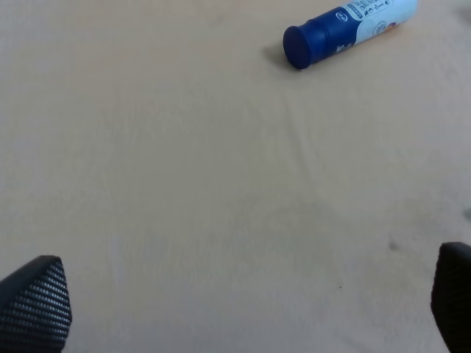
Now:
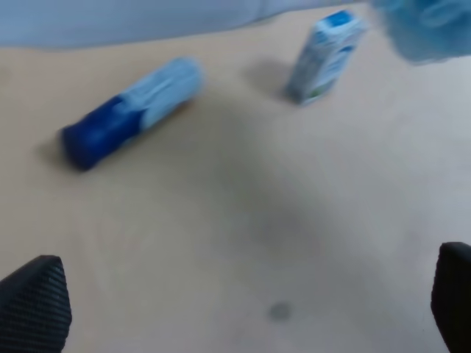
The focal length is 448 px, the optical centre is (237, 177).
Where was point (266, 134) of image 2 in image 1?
out of view
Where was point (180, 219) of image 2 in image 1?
[378, 121]
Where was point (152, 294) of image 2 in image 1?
[345, 173]
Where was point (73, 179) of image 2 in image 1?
[289, 76]
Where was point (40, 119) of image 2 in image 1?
[268, 29]
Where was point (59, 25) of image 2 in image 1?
out of view
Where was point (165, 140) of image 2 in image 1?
[374, 57]
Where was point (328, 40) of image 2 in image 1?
out of view
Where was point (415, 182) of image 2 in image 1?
out of view
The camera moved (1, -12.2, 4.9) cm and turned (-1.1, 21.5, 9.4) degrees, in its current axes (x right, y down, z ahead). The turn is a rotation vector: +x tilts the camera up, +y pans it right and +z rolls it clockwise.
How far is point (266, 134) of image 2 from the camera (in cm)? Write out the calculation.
In image 1: out of view, so can't triangulate
Depth by eye ~ 55.8 cm
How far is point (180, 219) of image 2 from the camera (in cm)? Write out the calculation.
In image 1: (378, 121)
Lens distortion: small
Corrected for the turn = (378, 121) rotated by (1.1, -21.5, -9.4) degrees = (195, 107)
Shift in y = 107 - 219 = -112 px
Pixels from centre = 107 - 177 = -70 px
Depth = (focal length * move down - pixels from centre * move ahead) / shift = (448 * (-12.2) - (-70) * 4.9) / (-112) = (-5465.6 - (-343)) / (-112) = -5122.6 / (-112) = 45.7 cm
